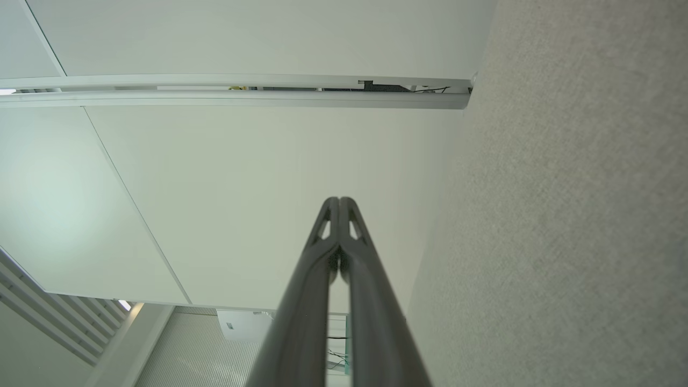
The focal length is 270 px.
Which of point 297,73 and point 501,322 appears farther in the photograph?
point 297,73

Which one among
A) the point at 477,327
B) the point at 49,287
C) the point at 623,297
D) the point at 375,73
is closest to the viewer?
the point at 623,297

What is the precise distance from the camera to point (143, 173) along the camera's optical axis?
32.79 inches

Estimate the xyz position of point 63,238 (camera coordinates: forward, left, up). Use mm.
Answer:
(1059, 1176, -203)

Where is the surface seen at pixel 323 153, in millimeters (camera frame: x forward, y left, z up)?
(746, 54, 104)

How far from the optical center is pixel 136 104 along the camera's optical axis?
2.277 feet

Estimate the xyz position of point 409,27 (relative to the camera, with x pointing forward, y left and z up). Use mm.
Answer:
(557, -142, 347)

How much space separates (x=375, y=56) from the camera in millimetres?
596

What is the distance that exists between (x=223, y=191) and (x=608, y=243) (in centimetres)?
88.9

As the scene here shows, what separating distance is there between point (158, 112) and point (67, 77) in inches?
9.54

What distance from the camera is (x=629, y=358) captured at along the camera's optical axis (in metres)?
0.122

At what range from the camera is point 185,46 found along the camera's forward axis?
23.89 inches

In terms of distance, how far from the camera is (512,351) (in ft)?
0.712

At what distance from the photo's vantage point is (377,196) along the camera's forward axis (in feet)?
2.680

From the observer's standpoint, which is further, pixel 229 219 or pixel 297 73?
pixel 229 219

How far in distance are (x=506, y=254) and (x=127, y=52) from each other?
86.5cm

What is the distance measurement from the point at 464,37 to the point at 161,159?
2.889ft

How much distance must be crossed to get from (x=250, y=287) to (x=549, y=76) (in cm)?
122.5

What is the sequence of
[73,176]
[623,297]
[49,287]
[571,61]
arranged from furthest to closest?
[49,287] → [73,176] → [571,61] → [623,297]

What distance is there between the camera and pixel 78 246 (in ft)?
3.536

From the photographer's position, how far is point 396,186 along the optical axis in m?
0.791

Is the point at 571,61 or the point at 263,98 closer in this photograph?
the point at 571,61

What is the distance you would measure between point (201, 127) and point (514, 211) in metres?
0.759
